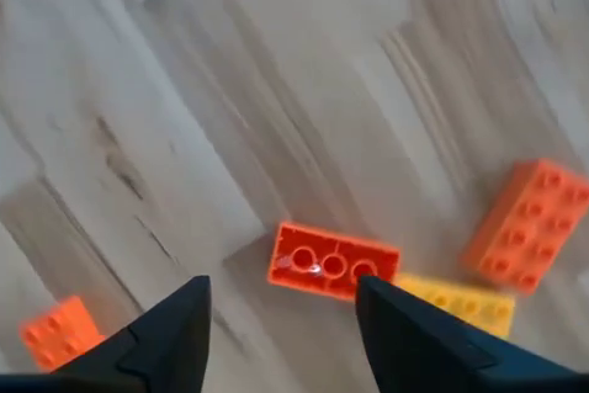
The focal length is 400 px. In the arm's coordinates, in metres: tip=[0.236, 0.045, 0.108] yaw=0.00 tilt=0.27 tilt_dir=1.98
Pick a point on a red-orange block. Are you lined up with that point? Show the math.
Red-orange block: pixel (333, 261)
Where the gripper would land: (292, 236)
Gap right in the picture ≈ 0.022 m
Gap up in the picture ≈ -0.013 m
Picture right, in the arm's axes = (cos(yaw), sin(yaw)) = (cos(0.00), sin(0.00)) = (1.000, 0.000)
Picture up, in the arm's axes = (-sin(yaw), cos(yaw)) = (0.000, 1.000)
Move = gap right · picture right + gap up · picture up = 0.022 · (1.000, 0.000) + (-0.013) · (0.000, 1.000) = (0.022, -0.013) m
New position = tip + move = (0.236, 0.045) + (0.022, -0.013) = (0.258, 0.032) m
Length of the move = √(0.022² + (-0.013)²) = 0.026 m
Lined up (within 0.02 m)? 0.026 ≥ 0.02, so no
